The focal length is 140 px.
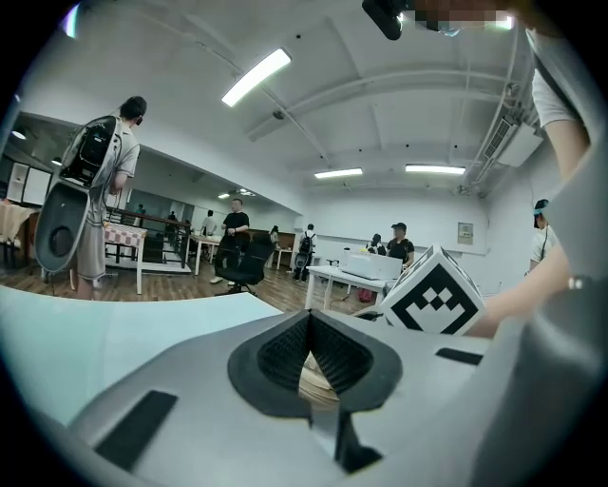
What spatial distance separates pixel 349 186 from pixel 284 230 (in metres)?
2.826

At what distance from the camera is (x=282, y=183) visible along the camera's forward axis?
4244 millimetres

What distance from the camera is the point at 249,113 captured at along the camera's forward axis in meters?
2.348

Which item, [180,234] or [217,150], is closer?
[217,150]

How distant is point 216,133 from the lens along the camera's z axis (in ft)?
7.784

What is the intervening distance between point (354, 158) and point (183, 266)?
453.6cm

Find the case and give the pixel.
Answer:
(313, 376)

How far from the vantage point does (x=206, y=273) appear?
9.070 feet

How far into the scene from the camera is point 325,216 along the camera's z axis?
4.729 metres

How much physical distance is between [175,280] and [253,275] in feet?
4.963

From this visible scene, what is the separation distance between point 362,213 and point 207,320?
4.376 m

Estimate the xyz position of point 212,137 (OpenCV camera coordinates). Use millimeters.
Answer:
(-1982, -2214, 2336)

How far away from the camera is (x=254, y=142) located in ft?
10.381

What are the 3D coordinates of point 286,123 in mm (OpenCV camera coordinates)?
(-385, -2380, 2395)

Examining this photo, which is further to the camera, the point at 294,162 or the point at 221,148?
the point at 294,162

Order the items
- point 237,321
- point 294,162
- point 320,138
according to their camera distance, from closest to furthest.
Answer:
point 237,321 < point 320,138 < point 294,162

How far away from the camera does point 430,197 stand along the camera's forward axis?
3.046 m

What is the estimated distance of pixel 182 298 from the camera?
1.514 metres
